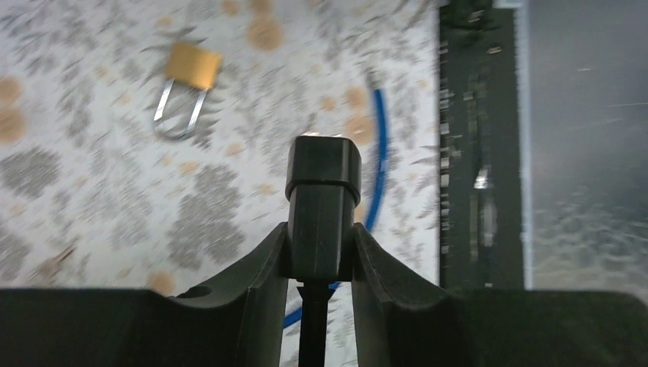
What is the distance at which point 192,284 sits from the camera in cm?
38.7

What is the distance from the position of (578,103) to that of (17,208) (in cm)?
74.6

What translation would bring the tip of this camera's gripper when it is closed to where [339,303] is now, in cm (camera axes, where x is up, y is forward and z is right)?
(-12.7, 26.4, 2.0)

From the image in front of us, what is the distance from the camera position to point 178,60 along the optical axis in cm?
38.6

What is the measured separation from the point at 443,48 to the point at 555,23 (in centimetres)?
19.1

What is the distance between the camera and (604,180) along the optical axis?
48.3cm

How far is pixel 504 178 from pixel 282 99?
323 millimetres

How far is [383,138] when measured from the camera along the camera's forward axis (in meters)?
0.433

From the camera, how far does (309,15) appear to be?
16.96 inches

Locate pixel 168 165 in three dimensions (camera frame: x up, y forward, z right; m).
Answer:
(0.026, 0.392, -0.188)

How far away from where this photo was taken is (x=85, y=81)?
0.384 m

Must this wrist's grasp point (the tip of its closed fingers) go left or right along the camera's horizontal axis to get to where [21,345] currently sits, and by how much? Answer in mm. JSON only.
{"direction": "left", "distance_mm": 26}

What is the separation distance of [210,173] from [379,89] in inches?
9.60

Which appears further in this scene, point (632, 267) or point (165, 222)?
point (632, 267)

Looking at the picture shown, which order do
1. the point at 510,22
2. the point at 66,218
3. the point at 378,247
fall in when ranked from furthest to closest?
1. the point at 510,22
2. the point at 66,218
3. the point at 378,247

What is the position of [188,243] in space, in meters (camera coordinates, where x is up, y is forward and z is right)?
(-0.067, 0.390, -0.163)

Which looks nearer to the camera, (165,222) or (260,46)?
(165,222)

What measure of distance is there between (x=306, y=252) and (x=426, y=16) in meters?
0.462

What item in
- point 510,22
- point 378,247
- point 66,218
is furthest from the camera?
point 510,22

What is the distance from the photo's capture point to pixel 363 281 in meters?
0.083

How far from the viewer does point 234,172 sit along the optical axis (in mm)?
403

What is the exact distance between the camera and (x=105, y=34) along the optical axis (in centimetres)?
39.0

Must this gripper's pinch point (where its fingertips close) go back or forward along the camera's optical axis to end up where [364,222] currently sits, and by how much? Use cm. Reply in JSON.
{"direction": "forward", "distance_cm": 27.3}

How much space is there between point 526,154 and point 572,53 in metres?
0.178

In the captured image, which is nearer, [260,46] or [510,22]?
[260,46]

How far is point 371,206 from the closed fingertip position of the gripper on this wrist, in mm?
282

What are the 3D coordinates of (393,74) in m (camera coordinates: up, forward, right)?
(0.152, 0.444, 0.091)
